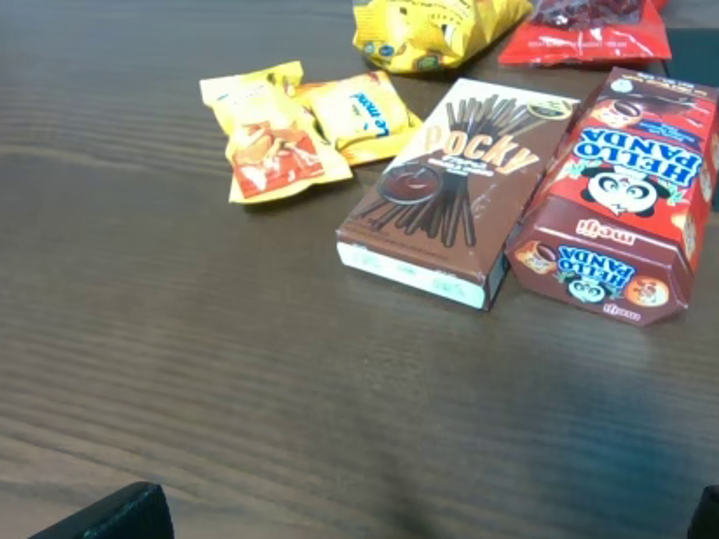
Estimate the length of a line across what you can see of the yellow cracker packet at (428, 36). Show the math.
Actual span ~ 10.0 cm
Edges: (355, 36), (499, 36)
Span in the image = 499 - 355 = 144 px
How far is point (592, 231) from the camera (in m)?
0.24
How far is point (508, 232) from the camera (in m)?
0.26
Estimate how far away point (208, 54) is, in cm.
42.9
